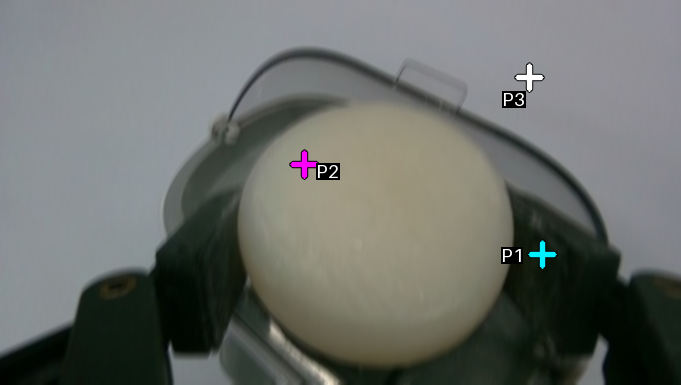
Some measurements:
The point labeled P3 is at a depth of 7 inches.
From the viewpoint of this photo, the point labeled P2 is 3 inches away.
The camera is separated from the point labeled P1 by 3 inches.
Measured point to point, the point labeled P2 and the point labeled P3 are 6 inches apart.
